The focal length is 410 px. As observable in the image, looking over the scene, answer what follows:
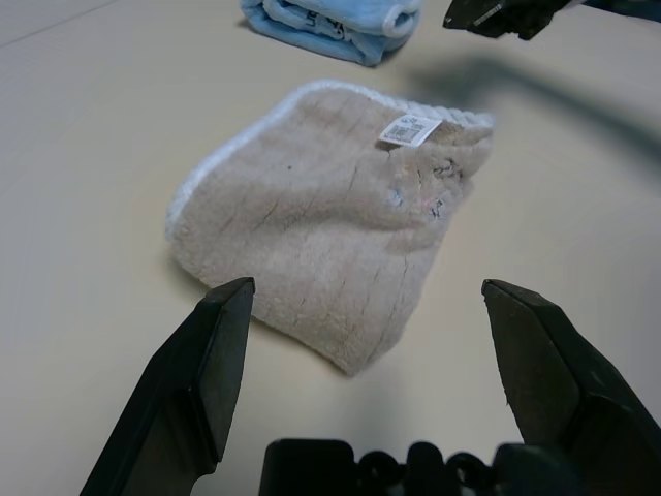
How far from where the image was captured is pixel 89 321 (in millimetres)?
209

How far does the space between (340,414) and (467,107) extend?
0.298 m

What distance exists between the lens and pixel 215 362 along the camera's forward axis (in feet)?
0.280

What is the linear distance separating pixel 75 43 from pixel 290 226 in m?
0.320

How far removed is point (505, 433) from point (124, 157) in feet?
0.954

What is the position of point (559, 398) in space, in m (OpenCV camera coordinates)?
(0.046, 0.030, 0.081)

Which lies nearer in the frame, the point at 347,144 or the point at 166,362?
the point at 166,362

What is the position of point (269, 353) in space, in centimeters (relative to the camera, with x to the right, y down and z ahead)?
(-3.1, 5.2, 20.5)

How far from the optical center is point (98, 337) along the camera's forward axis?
0.204m

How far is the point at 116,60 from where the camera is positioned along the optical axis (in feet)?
1.188

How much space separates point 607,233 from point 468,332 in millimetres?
146

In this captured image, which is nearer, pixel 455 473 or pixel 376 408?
pixel 455 473

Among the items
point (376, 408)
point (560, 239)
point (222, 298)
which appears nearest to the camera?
point (222, 298)

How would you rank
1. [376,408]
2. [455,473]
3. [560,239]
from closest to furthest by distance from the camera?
[455,473] → [376,408] → [560,239]

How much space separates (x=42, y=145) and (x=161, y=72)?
121mm

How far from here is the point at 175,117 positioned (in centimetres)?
31.9

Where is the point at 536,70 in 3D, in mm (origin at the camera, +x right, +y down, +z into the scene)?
(218, -190, 428)

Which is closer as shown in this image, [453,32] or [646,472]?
[646,472]

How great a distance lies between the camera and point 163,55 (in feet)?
1.228

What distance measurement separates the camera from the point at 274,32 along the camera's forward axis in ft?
1.334

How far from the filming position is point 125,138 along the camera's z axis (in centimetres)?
29.8

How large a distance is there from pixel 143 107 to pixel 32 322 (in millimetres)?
190

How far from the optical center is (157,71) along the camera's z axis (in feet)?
1.170
